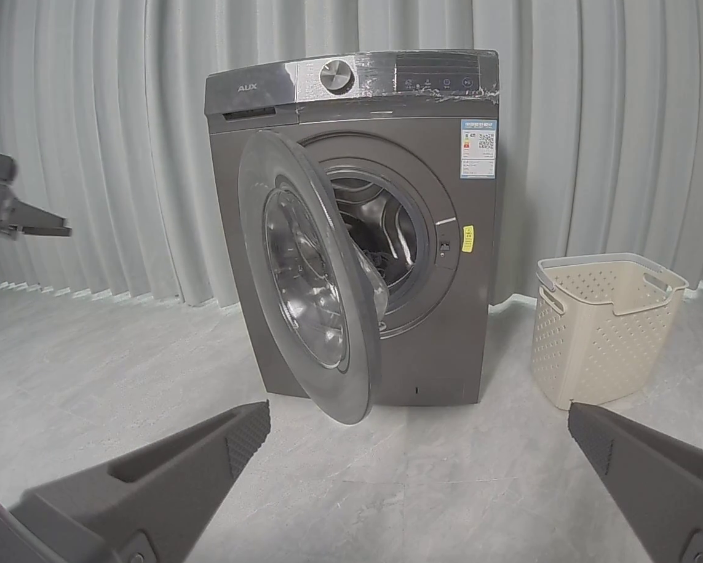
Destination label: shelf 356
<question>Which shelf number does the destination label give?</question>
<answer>The label gives shelf 356.</answer>
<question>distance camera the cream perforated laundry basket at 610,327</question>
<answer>22.4 inches.</answer>
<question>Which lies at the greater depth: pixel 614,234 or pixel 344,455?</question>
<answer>Pixel 614,234.</answer>
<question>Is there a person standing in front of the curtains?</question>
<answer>No, nobody is there.</answer>
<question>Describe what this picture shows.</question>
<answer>A dark grey front-loading washing machine with its door open stands in front of pale curtains, with a cream basket to its right and gripper jaws in the foreground.</answer>
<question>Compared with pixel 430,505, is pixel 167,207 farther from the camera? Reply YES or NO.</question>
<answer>YES.</answer>
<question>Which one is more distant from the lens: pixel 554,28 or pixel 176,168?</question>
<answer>Pixel 176,168.</answer>
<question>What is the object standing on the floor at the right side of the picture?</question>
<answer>It is a cream plastic basket with small holes in its sides.</answer>
